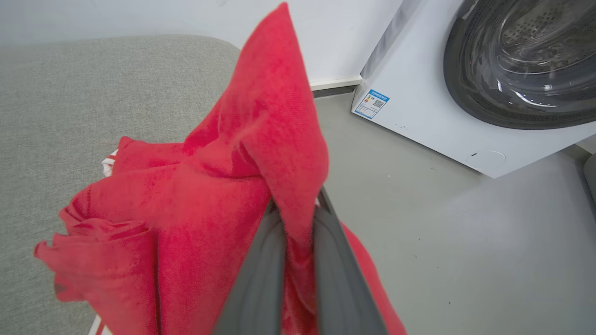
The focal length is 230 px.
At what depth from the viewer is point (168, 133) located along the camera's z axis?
0.22m

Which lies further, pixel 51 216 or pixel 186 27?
pixel 186 27

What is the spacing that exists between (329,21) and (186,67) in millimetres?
412

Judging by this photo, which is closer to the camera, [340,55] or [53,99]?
[53,99]

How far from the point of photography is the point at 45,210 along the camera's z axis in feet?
0.53

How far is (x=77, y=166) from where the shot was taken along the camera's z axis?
0.601 ft

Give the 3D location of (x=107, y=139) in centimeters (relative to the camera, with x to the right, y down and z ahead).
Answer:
(-17.2, -2.4, 20.3)

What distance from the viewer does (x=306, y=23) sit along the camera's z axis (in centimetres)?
53.1

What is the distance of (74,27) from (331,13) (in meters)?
0.50

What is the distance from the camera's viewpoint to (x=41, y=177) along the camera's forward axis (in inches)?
6.71

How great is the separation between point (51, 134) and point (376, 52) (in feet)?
2.34

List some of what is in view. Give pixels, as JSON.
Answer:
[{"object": "red shirt", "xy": [186, 209]}]

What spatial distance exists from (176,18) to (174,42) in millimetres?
151

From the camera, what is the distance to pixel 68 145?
0.622 ft

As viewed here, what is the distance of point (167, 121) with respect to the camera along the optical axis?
0.23 m

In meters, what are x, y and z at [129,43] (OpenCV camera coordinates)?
(-0.217, -0.158, 0.287)

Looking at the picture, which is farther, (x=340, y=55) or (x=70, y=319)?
(x=340, y=55)

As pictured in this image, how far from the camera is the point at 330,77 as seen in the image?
0.72 m
